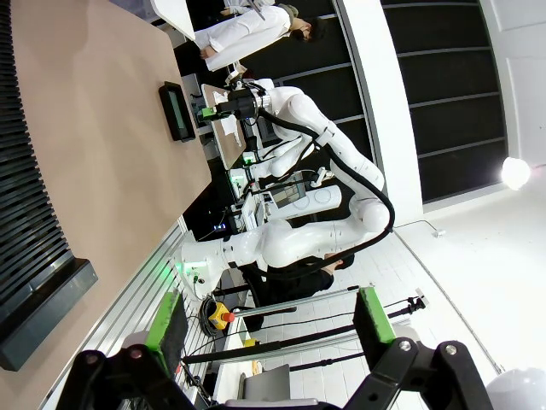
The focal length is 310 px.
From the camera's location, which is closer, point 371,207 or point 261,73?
point 371,207

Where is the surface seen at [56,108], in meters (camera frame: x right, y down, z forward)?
(-0.324, -0.151, 0.367)

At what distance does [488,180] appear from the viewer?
4804 millimetres

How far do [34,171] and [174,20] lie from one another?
3.741 feet

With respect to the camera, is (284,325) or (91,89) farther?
(284,325)

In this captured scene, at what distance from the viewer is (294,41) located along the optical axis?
4.230m

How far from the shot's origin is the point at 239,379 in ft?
3.675

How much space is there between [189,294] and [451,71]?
17.039 feet

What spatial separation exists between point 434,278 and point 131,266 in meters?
3.662

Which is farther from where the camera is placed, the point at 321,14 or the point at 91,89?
the point at 321,14

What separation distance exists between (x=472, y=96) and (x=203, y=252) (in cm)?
531.1

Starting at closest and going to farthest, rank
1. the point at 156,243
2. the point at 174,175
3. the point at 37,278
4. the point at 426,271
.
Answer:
the point at 37,278 < the point at 156,243 < the point at 174,175 < the point at 426,271

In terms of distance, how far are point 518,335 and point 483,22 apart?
4.945 meters

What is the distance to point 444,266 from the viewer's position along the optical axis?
3.522m

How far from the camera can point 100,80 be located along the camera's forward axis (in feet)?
1.643

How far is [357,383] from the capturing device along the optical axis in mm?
2493

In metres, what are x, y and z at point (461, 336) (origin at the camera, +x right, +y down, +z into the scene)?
(1.829, 1.220, 2.422)

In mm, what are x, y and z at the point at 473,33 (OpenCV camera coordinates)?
(3424, -3000, 3867)

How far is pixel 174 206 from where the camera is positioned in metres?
0.762

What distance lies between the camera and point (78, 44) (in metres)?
0.430

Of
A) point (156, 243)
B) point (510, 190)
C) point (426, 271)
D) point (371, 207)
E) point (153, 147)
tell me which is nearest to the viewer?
point (156, 243)

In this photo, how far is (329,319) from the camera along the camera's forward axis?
3481mm

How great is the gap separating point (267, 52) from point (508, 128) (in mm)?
4503
